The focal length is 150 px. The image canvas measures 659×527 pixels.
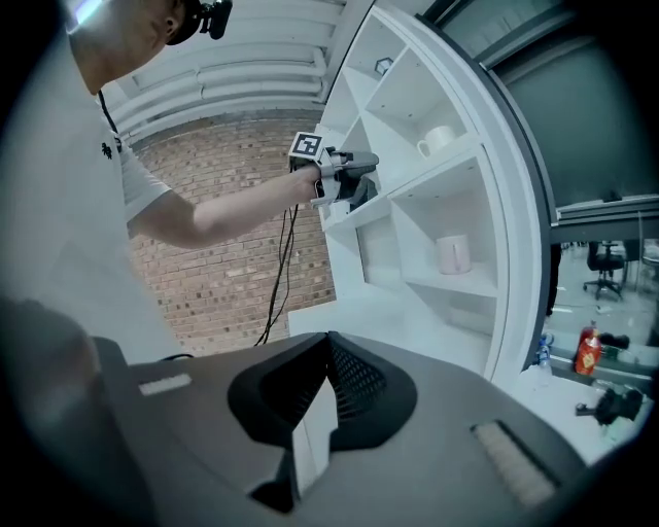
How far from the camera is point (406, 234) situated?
1.432 ft

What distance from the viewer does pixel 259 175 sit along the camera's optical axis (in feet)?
3.52

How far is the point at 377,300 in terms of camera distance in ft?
3.05

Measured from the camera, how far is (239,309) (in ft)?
3.39

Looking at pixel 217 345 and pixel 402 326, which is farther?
pixel 217 345

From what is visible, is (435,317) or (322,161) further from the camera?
(435,317)

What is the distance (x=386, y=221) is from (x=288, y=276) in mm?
777

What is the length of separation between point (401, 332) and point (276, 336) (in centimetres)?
94.8

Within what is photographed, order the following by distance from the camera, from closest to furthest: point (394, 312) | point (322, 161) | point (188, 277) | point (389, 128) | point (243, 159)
point (322, 161) → point (389, 128) → point (394, 312) → point (188, 277) → point (243, 159)

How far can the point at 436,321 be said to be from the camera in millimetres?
477

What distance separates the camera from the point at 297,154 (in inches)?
10.97

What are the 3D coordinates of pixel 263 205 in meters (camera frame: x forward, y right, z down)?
(0.291, -0.134, -0.108)

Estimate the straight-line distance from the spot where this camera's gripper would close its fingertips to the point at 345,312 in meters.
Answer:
0.81

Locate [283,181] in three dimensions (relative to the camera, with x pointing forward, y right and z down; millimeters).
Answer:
(295, -95, -160)

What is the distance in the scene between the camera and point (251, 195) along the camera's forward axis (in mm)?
282

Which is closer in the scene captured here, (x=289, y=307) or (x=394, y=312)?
(x=394, y=312)

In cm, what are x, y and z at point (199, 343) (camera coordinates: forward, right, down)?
(92.4, -102.4, 66.1)

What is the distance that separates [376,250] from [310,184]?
2.539 feet

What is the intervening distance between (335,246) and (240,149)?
1.11 metres

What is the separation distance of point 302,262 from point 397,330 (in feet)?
2.69

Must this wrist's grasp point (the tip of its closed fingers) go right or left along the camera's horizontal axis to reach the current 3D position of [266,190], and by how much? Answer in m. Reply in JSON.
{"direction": "left", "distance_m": 0.121}

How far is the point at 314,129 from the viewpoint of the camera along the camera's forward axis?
119.9 cm

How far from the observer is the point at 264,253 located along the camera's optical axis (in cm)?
109.2

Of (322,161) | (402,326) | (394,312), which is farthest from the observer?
(394,312)

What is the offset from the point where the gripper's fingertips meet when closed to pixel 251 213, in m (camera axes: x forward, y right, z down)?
(0.184, -0.151, -0.146)

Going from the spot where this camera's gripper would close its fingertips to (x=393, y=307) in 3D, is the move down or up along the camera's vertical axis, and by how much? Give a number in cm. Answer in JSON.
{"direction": "down", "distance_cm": 20.2}

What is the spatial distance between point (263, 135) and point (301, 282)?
4.232 ft
